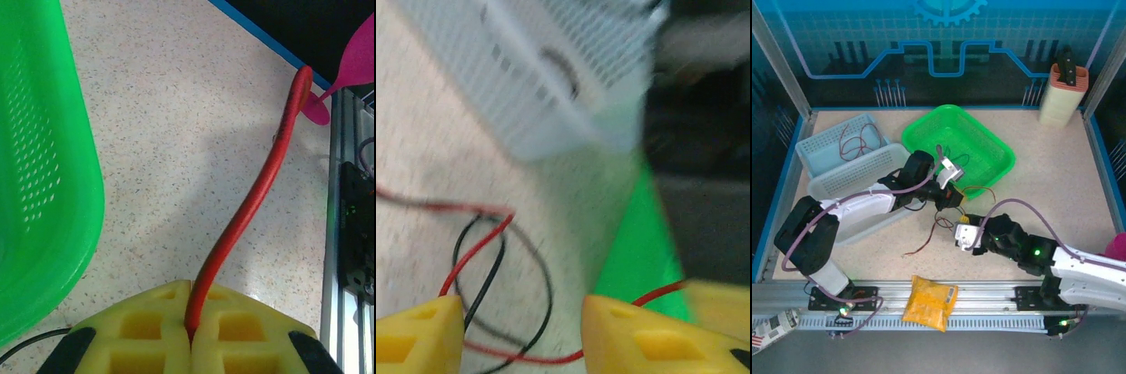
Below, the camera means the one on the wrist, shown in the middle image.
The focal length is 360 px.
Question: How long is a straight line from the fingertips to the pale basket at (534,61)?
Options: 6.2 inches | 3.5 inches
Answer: 6.2 inches

